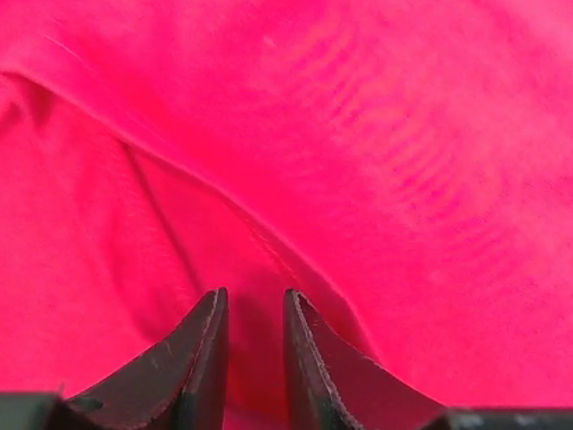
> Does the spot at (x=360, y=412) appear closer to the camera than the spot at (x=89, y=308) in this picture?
yep
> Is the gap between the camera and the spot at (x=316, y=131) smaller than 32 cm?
yep
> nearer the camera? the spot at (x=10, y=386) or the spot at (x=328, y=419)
the spot at (x=328, y=419)
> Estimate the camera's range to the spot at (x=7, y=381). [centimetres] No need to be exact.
16 cm
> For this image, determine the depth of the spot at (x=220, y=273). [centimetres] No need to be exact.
16 cm
